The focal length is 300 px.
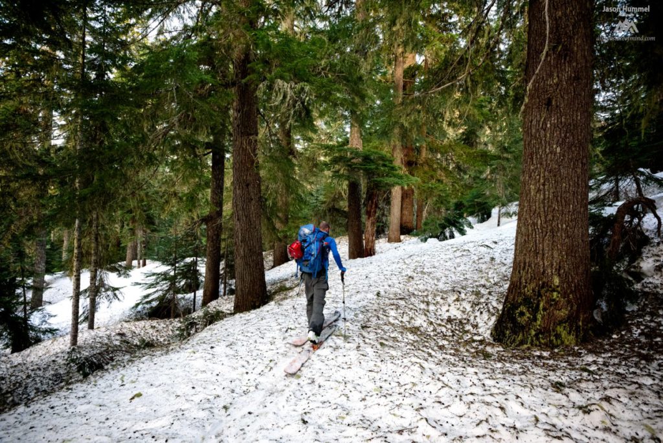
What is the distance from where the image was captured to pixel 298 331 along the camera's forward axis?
5746 mm

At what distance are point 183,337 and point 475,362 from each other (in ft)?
22.3

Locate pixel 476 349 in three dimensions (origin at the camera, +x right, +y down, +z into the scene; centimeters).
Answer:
(221, 195, 463)

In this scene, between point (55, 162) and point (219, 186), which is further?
point (219, 186)

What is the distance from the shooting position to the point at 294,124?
24.7ft

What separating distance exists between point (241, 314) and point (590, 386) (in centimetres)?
674

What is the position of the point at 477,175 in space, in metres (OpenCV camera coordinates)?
(9.72, -3.08, 20.27)

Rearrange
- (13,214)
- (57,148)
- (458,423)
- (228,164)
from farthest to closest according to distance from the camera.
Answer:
(228,164)
(57,148)
(13,214)
(458,423)

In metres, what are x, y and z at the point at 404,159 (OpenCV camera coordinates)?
(3.29, -2.82, 13.75)

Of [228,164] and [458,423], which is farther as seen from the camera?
[228,164]

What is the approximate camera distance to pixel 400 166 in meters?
10.9

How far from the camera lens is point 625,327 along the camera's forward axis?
171 inches

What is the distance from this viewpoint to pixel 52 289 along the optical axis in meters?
21.3

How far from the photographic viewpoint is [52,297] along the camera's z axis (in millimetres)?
19781

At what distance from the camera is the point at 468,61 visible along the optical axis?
17.6 ft

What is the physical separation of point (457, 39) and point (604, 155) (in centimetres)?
456

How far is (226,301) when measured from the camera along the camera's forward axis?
10453mm

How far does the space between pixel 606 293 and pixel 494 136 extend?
12.9 feet

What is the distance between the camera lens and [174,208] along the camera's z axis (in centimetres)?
984

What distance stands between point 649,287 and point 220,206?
1094 centimetres

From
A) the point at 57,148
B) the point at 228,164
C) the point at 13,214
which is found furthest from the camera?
the point at 228,164

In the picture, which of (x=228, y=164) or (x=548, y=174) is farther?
(x=228, y=164)

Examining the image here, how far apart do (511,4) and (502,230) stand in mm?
6883
